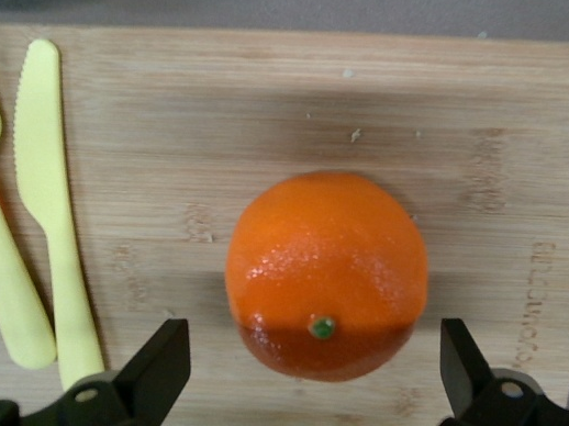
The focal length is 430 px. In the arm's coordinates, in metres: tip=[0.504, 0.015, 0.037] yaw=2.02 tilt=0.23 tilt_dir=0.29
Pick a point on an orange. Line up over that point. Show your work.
Orange: pixel (325, 273)
Spot straight below the gripper: (316, 328)
Error right in the image: about 0.006 m
Error up in the image: about 0.036 m
Image right, in the arm's axes = (cos(yaw), sin(yaw)) = (cos(2.02), sin(2.02)) = (-0.434, 0.901)
Image up, in the arm's axes = (-sin(yaw), cos(yaw)) = (-0.901, -0.434)
Move = error right * image right + error up * image up = 0.006 * (-0.434, 0.901) + 0.036 * (-0.901, -0.434) = (-0.035, -0.010) m
Target = tip + move = (0.504, 0.015) + (-0.035, -0.010) = (0.469, 0.005) m
Length of the move = sqrt((-0.035)^2 + (-0.010)^2) = 0.036 m
Lined up before the move (within 0.02 m)? 0.036 >= 0.02, so no
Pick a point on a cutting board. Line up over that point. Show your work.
Cutting board: pixel (505, 175)
Spot straight below the gripper: (316, 328)
Error right in the image: about 0.078 m
Error up in the image: about 0.050 m
Image right, in the arm's axes = (cos(yaw), sin(yaw)) = (cos(2.02), sin(2.02)) = (-0.434, 0.901)
Image up, in the arm's axes = (-sin(yaw), cos(yaw)) = (-0.901, -0.434)
Move = error right * image right + error up * image up = 0.078 * (-0.434, 0.901) + 0.050 * (-0.901, -0.434) = (-0.079, 0.049) m
Target = tip + move = (0.504, 0.015) + (-0.079, 0.049) = (0.425, 0.064) m
Length of the move = sqrt((-0.079)^2 + 0.049^2) = 0.093 m
Lined up before the move (within 0.02 m)? 0.093 >= 0.02, so no
